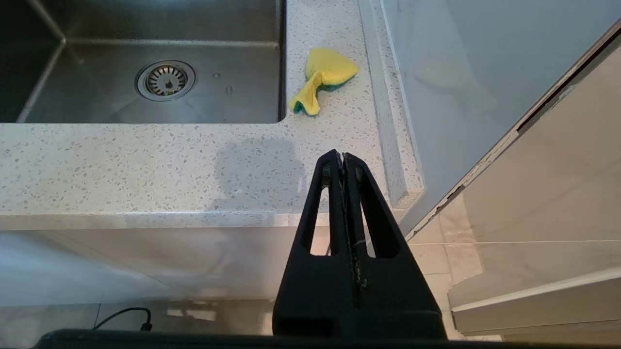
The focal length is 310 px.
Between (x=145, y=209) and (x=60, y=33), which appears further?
(x=60, y=33)

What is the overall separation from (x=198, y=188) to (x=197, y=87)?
42.1 cm

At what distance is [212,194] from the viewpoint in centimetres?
29.3

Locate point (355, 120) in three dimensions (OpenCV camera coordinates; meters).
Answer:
(0.047, -0.061, 0.344)

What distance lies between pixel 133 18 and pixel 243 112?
0.309m

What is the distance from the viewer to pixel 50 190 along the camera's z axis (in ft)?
0.939

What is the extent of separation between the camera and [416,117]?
28.5cm

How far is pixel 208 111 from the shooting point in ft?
2.022

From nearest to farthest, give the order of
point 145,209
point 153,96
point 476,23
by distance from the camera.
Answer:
1. point 476,23
2. point 145,209
3. point 153,96

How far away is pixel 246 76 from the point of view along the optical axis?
66.7 centimetres

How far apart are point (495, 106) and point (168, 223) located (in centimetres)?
28.0

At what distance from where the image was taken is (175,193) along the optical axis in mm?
291

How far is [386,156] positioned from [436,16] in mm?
130

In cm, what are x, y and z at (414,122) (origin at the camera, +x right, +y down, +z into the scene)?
(9.4, -4.9, 28.8)

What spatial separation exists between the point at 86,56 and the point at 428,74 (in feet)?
2.394

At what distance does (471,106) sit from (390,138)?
105 millimetres

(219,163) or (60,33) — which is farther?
(60,33)

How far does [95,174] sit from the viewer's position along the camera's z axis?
0.968 ft

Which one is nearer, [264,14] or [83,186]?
[83,186]

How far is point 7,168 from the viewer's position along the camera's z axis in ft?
0.958

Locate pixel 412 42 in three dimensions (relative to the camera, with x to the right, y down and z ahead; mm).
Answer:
(92, -124, 287)

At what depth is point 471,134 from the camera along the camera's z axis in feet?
0.671

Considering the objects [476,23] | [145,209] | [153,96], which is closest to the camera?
[476,23]
